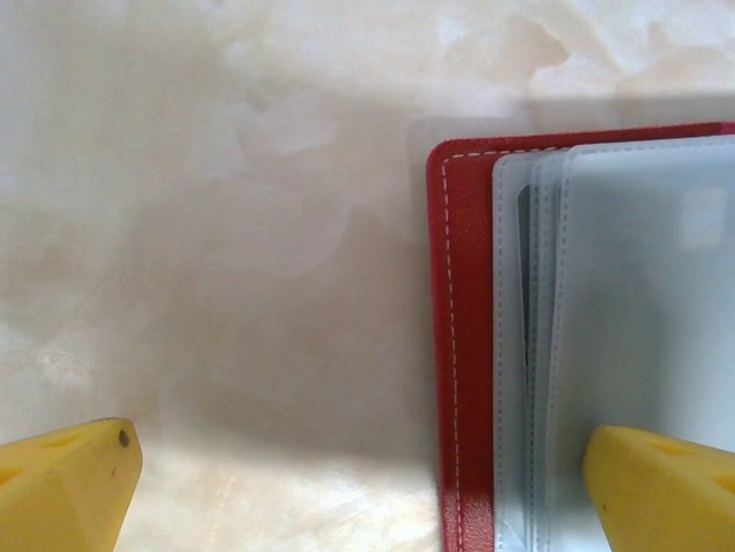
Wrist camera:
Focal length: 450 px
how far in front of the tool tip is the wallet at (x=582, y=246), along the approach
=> 9 millimeters.
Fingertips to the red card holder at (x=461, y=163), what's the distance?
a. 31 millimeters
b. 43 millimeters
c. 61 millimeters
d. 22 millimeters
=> c.
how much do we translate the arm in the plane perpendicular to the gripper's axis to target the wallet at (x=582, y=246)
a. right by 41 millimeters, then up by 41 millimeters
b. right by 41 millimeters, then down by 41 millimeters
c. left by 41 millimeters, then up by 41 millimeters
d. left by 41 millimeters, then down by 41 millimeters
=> a.
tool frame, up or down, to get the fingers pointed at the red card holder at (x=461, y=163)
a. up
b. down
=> a.
